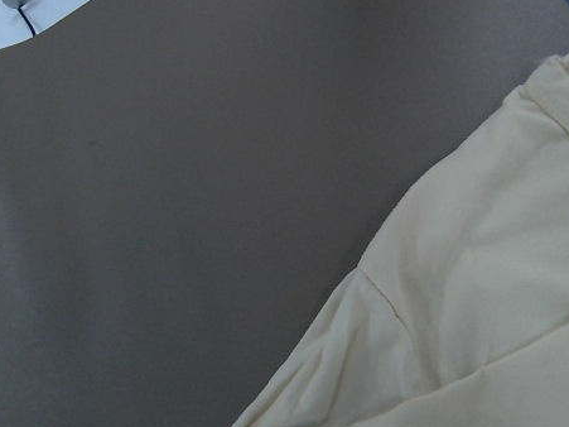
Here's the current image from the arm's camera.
Find the real distance, not the image one, between pixel (123,398) and pixel (510,47).
27 cm
Would pixel (403,6) be more than 20 cm from the camera in this shot? Yes or no?
yes
Pixel (374,330) from pixel (181,200), distance?
14 cm
What is the depth value of pixel (516,355)?
25 cm
What's the range from the camera to pixel (374,330)?
27 cm
Tell me the distance between the camera and pixel (448,187).
28 cm
distance from pixel (448,187) to pixel (516,355)?
8 cm
